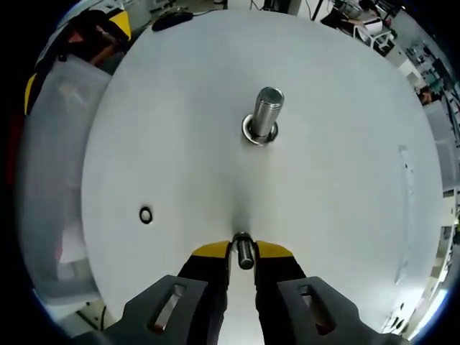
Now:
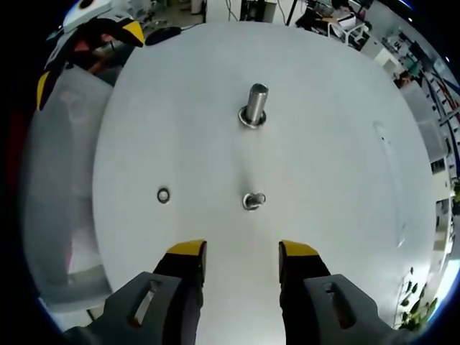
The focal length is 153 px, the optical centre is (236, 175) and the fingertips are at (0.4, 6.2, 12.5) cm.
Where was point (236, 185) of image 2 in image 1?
[231, 210]
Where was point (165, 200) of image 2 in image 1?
[148, 220]
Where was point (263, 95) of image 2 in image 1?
[276, 106]
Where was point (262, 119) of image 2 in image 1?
[272, 135]
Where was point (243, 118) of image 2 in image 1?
[247, 132]
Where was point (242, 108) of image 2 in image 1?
[247, 117]
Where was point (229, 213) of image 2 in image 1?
[221, 234]
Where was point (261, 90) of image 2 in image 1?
[274, 99]
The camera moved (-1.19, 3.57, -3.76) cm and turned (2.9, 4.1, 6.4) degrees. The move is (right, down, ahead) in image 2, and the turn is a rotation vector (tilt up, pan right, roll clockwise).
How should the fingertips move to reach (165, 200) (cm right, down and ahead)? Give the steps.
Same point in image 1: (148, 220)
Lens distortion: too large to triangulate
Depth ≈ 16.9 cm
Right of the camera ≈ -8.6 cm
Down from the camera ≈ 3.0 cm
From the fingertips = (right, down, depth) - fingertips = (-8.6, 3.0, 16.9) - (0.4, 6.2, 12.5) = (-9.0, -3.2, 4.4) cm
Between the fingers? no
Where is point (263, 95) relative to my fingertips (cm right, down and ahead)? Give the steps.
Same point in image 1: (276, 106)
Lens distortion: too large to triangulate
Depth ≈ 13.7 cm
Right of the camera ≈ 2.7 cm
Down from the camera ≈ -8.1 cm
From the fingertips = (right, down, depth) - fingertips = (2.7, -8.1, 13.7) - (0.4, 6.2, 12.5) = (2.3, -14.3, 1.2) cm
Between the fingers? no
